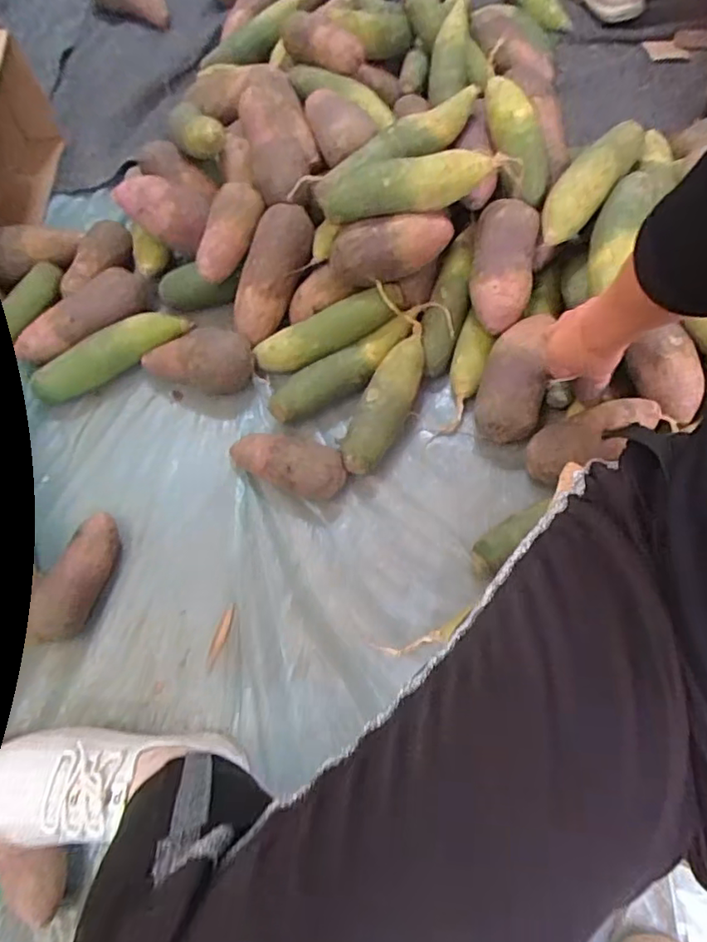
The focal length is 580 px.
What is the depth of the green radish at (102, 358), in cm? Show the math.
Endpoints: (37, 398), (170, 313)
Physical size ≈ 20.4 cm
Apparent size = √((170 − 37)² + (398 − 313)²) = 158 px
Distance from the camera = focal length × physical size ÷ apparent size = 580 × 20.4 ÷ 158 = 74.9 cm
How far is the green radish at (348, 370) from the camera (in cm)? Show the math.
Endpoints: (269, 410), (411, 331)
Physical size ≈ 20.5 cm
Apparent size = √((411 − 269)² + (410 − 331)²) = 162 px
Distance from the camera = focal length × physical size ÷ apparent size = 580 × 20.5 ÷ 162 = 73.4 cm
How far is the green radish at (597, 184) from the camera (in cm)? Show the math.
Endpoints: (638, 123), (542, 240)
Physical size ≈ 18.1 cm
Apparent size = √((638 − 542)² + (240 − 123)²) = 151 px
Distance from the camera = focal length × physical size ÷ apparent size = 580 × 18.1 ÷ 151 = 69.5 cm
